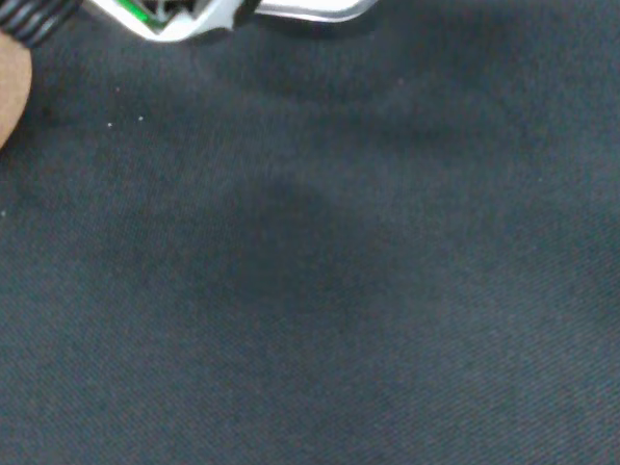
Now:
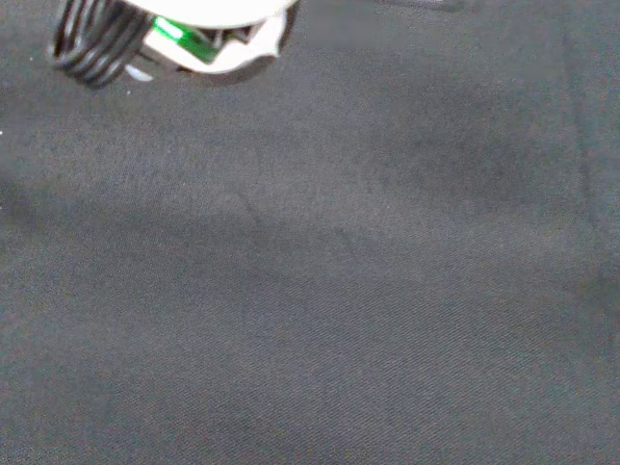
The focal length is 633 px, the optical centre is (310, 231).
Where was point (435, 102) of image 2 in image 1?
out of view
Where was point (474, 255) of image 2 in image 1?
out of view
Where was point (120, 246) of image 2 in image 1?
[322, 170]
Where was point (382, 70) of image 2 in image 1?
out of view
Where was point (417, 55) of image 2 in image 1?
out of view
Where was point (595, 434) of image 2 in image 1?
out of view
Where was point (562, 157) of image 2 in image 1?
out of view
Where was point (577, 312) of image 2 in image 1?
out of view
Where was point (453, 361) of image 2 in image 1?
out of view
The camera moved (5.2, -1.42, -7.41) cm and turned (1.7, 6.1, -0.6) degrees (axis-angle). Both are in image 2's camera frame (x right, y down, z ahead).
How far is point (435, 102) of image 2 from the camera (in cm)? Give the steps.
Match in image 1: out of view, so can't triangulate
Estimated depth ≈ 25.9 cm
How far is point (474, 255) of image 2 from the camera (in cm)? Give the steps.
Match in image 1: out of view, so can't triangulate
Estimated depth ≈ 22.4 cm
